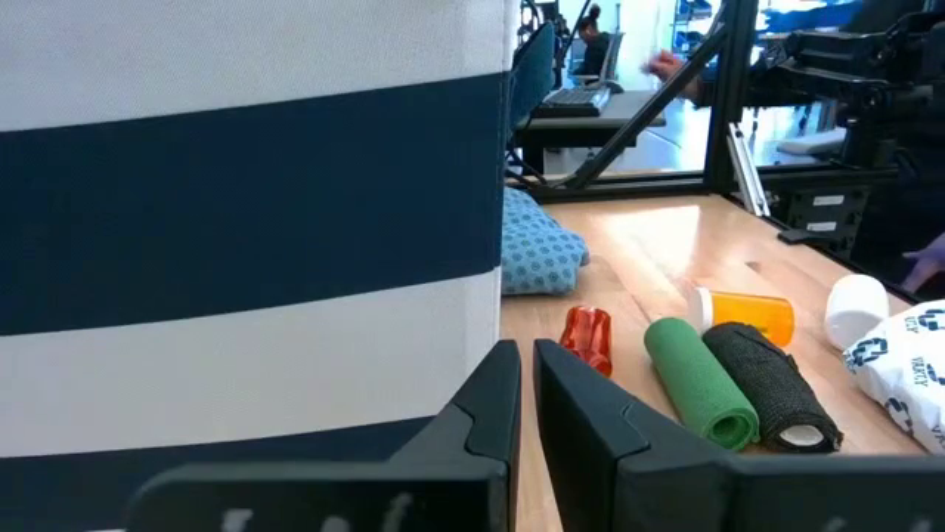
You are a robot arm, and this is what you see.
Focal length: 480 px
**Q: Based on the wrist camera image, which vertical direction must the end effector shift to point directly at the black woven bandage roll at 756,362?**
Down

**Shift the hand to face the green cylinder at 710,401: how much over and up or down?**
Right: 128 mm, down: 112 mm

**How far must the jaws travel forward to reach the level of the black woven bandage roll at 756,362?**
174 mm

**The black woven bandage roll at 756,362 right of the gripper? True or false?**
True

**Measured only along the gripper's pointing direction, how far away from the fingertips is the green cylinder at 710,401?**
141 mm

